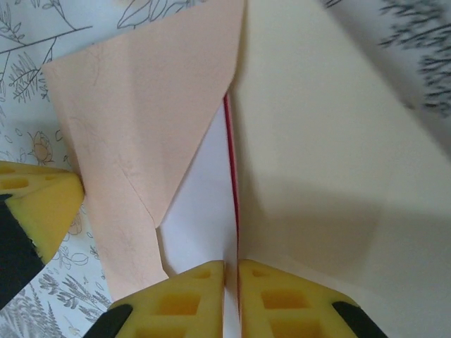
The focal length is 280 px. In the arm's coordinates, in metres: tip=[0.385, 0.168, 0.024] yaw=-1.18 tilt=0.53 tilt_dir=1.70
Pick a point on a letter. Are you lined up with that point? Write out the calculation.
Letter: pixel (208, 190)
Spot straight below the gripper: (245, 256)
Gap right in the picture ~ -0.014 m
Gap up in the picture ~ 0.024 m
Picture right, in the arm's axes = (cos(yaw), sin(yaw)) = (cos(-1.18), sin(-1.18)) = (0.381, -0.925)
Picture up, in the arm's axes = (-sin(yaw), cos(yaw)) = (0.925, 0.381)
Move = gap right * picture right + gap up * picture up = -0.014 * (0.381, -0.925) + 0.024 * (0.925, 0.381) = (0.017, 0.022) m
New position = tip + move = (0.385, 0.168) + (0.017, 0.022) = (0.402, 0.190) m
Length of the move = sqrt(0.017**2 + 0.022**2) = 0.028 m
Lined up (within 0.02 m)? 0.028 >= 0.02, so no
